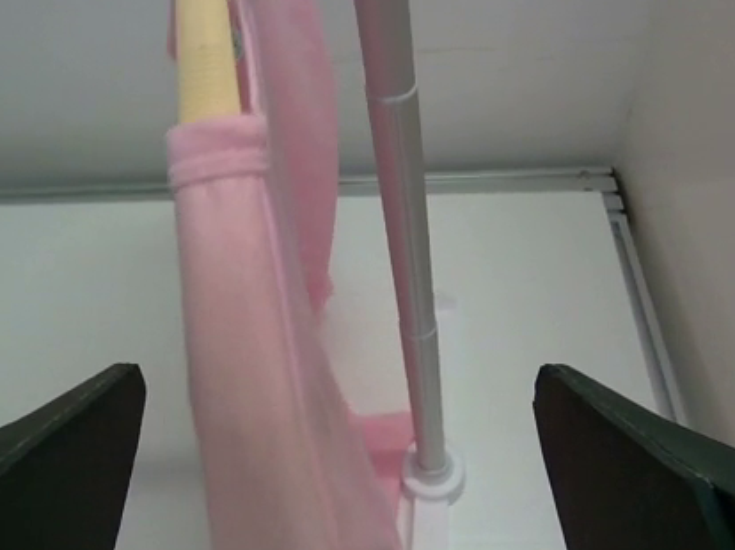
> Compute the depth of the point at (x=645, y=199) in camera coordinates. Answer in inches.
30.2 inches.
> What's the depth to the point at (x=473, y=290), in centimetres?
About 73.5 centimetres from the camera.
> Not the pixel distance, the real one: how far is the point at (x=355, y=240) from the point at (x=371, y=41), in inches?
Best guess: 20.9 inches.
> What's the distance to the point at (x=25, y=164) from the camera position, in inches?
Estimated at 34.7 inches.
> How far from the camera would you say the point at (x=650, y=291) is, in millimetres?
766 millimetres, roughly.
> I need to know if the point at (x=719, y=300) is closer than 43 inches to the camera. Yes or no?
yes
